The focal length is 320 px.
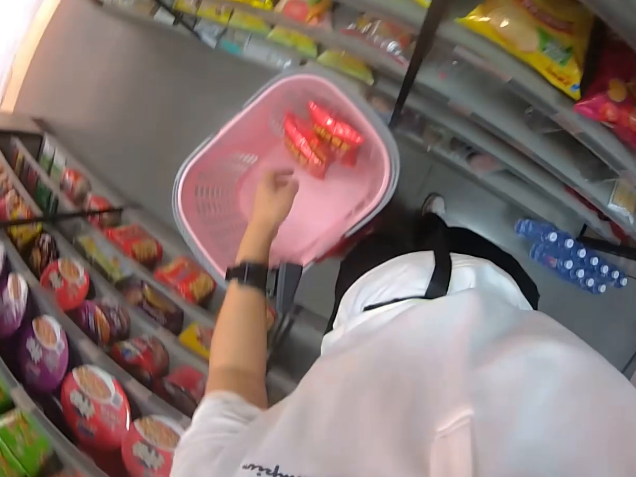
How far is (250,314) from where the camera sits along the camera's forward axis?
37.6 cm

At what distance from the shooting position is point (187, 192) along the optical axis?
0.616 metres

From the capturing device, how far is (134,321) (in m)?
0.798

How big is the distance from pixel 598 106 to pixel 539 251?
1.036 m

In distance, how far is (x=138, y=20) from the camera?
116.5 cm

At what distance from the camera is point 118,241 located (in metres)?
1.053

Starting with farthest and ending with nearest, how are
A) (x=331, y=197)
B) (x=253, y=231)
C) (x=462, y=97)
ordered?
(x=331, y=197)
(x=462, y=97)
(x=253, y=231)

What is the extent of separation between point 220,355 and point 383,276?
0.233m

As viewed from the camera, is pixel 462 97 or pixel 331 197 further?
pixel 331 197

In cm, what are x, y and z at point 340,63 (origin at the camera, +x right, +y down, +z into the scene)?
(4.7, -47.3, 78.4)

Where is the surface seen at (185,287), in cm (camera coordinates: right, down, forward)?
(-47.7, 17.9, 107.6)

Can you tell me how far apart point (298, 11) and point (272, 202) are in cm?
44.2

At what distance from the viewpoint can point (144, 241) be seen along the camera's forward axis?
1.156 m

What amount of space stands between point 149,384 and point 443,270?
728mm

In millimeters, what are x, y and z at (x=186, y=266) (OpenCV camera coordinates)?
(-509, 115, 1172)

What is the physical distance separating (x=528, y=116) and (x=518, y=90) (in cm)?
23.0

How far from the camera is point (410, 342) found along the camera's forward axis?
0.759 ft

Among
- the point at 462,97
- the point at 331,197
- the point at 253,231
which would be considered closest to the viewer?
the point at 253,231

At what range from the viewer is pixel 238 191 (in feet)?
2.550

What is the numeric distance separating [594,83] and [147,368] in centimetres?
109.1

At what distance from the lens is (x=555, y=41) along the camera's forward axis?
29.0cm
